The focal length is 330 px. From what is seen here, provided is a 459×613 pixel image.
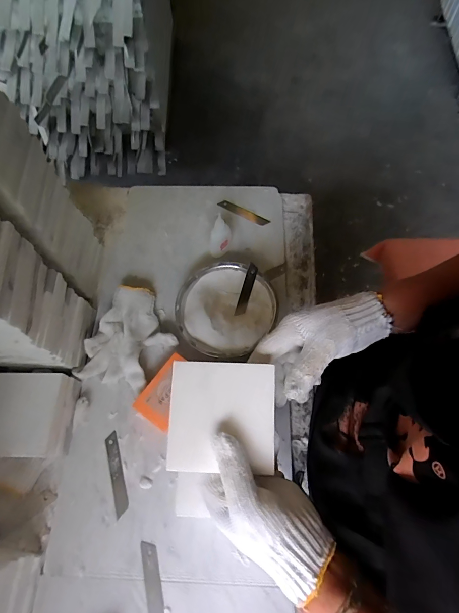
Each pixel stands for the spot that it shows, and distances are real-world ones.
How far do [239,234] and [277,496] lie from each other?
1.435 feet

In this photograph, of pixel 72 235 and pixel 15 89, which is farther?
pixel 15 89

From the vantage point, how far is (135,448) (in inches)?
17.91

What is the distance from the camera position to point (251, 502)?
27.4 centimetres

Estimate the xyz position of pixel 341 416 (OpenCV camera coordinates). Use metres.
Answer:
(0.113, 0.111, 0.334)

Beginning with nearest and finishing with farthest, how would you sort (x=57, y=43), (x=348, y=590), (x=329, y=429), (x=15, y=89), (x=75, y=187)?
(x=348, y=590) < (x=329, y=429) < (x=75, y=187) < (x=57, y=43) < (x=15, y=89)

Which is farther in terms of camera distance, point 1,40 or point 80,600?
point 1,40

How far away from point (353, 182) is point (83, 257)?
5.336 ft

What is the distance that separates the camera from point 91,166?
1.605 meters

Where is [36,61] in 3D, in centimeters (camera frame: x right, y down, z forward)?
(-75.5, -95.9, 130.1)

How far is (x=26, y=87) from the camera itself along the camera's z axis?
133.7 cm

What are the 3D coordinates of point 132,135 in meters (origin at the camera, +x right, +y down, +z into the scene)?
(-0.429, -0.760, 1.475)

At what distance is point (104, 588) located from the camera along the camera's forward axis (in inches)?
15.46

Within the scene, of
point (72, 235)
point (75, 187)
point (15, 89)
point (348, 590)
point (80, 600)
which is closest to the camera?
point (348, 590)

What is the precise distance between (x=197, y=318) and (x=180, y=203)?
9.76 inches

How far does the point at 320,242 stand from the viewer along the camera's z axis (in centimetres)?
165.4

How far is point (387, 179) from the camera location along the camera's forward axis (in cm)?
174.6

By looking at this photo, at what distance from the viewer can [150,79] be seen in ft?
4.760

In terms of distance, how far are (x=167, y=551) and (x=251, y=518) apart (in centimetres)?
21.4

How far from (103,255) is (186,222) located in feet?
0.518

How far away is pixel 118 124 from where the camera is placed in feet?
4.813

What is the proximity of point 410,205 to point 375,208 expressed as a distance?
0.620 feet

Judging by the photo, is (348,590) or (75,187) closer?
(348,590)
